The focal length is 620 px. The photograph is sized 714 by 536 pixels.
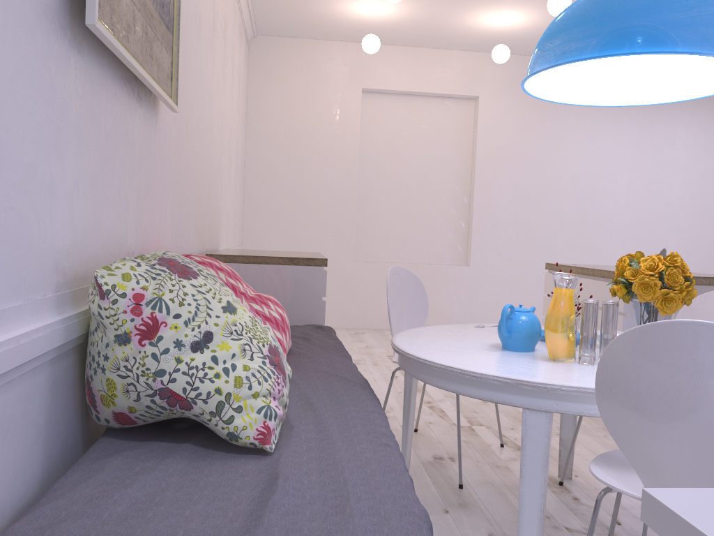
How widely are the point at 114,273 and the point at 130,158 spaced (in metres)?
0.63

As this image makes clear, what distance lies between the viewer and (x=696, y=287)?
3297 millimetres

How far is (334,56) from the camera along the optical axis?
6274 millimetres

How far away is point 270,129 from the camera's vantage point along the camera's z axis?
6251 millimetres

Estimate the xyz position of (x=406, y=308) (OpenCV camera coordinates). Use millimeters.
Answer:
(234, 191, 2946)

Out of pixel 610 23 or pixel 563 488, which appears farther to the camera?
pixel 563 488

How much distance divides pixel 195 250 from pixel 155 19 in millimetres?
1536

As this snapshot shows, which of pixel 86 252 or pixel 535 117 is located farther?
pixel 535 117

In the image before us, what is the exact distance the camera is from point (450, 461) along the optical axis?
8.95 ft

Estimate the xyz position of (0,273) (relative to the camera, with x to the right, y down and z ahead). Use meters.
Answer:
(-0.61, 0.01, 1.06)

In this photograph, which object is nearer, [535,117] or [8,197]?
[8,197]

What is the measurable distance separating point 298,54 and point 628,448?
5.64 m

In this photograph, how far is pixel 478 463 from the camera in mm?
2724

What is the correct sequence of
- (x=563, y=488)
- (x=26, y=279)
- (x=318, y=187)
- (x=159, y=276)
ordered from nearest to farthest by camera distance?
(x=26, y=279), (x=159, y=276), (x=563, y=488), (x=318, y=187)

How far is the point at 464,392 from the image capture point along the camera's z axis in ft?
5.56

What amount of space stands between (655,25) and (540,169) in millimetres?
5352

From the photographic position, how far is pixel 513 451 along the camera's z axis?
2890 millimetres

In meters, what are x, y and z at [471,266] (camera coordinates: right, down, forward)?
(1.21, -0.01, 6.55)

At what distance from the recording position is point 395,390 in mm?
3943

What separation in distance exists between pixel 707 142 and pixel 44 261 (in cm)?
720

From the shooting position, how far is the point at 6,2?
105cm

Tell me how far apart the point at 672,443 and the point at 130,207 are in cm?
158

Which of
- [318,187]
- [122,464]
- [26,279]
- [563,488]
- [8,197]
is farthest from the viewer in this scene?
[318,187]
